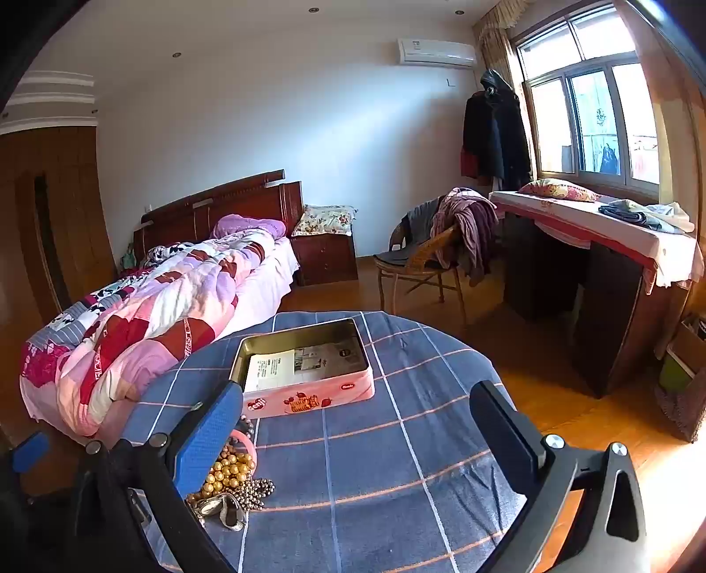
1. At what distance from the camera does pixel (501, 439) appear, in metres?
Roughly 0.073m
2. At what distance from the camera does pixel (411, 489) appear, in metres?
Roughly 0.210m
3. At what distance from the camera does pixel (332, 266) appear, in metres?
Roughly 2.283m
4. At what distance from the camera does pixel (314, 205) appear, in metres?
Roughly 2.381m
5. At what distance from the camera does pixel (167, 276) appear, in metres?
Roughly 1.189m
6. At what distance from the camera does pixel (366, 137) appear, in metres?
Roughly 2.144m
